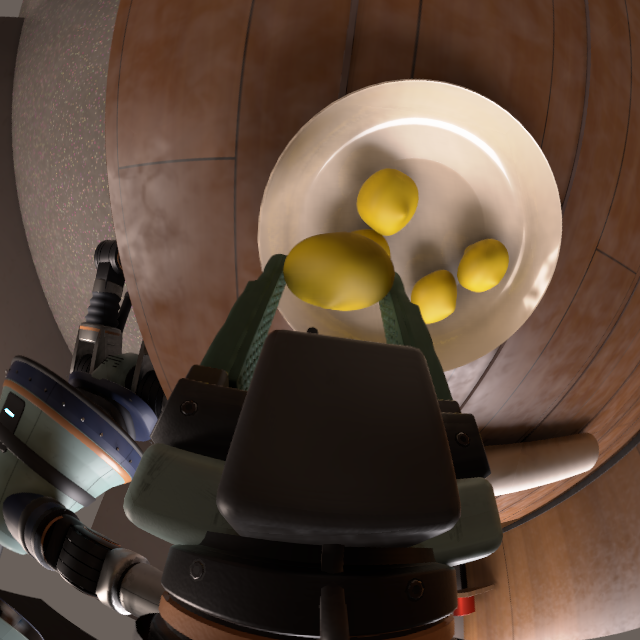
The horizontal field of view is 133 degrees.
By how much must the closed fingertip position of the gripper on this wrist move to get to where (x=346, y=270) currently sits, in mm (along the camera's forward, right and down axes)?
(-46, 3, 6)

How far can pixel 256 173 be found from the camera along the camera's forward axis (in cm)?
21.3

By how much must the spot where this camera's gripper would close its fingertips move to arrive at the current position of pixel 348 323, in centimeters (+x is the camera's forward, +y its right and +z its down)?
(10.9, 2.0, 3.2)

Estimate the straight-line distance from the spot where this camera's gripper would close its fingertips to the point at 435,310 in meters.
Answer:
0.117

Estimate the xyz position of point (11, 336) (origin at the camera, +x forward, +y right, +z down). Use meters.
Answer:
(0.992, -2.070, 0.111)

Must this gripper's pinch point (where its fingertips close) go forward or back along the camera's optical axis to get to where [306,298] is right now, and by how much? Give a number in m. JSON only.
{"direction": "back", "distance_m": 0.026}

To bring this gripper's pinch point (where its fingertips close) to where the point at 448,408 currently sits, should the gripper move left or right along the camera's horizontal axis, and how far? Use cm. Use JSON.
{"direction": "right", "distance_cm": 3.2}

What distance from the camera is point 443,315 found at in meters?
0.235

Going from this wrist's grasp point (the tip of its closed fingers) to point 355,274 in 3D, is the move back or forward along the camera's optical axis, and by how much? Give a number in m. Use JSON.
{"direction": "back", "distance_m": 0.045}

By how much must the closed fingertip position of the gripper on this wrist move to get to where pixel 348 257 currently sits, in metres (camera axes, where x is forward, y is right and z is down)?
(-0.048, 0.004, 0.001)

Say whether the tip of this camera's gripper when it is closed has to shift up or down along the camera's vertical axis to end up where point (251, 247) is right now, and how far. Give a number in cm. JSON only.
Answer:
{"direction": "up", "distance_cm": 4.2}

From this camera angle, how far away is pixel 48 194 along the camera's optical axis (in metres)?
0.881

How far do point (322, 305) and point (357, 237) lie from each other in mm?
37

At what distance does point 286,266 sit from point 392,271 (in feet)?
0.173

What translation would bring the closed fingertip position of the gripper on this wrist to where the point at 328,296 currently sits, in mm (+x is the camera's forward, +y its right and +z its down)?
(-37, -5, 17)

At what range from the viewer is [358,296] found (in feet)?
0.428

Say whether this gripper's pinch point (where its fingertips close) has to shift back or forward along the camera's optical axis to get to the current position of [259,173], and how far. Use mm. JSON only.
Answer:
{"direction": "forward", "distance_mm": 47}

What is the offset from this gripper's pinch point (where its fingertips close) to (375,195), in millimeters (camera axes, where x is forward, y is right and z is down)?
(9, 30, -58)

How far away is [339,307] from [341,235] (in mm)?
37

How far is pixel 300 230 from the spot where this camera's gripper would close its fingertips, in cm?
8.0
